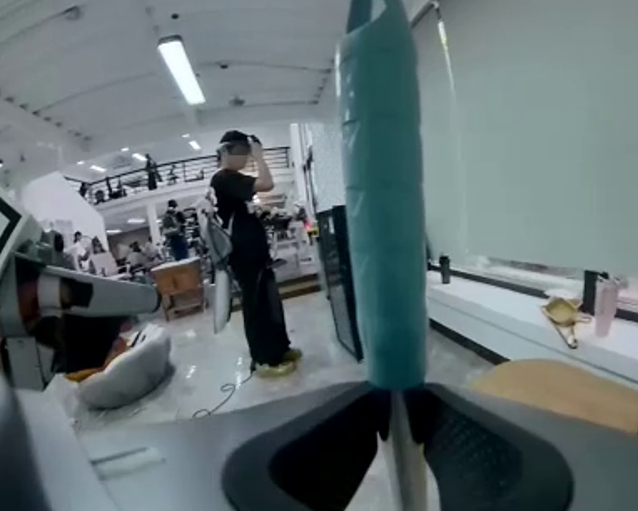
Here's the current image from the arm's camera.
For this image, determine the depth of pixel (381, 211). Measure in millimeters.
Approx. 69 mm
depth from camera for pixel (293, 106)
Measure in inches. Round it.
Approx. 147 in
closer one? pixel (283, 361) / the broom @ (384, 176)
The broom @ (384, 176)
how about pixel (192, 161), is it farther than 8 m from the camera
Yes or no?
No
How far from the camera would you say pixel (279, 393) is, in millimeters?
Approx. 1529 mm
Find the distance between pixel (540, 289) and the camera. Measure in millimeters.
Approx. 1039 mm
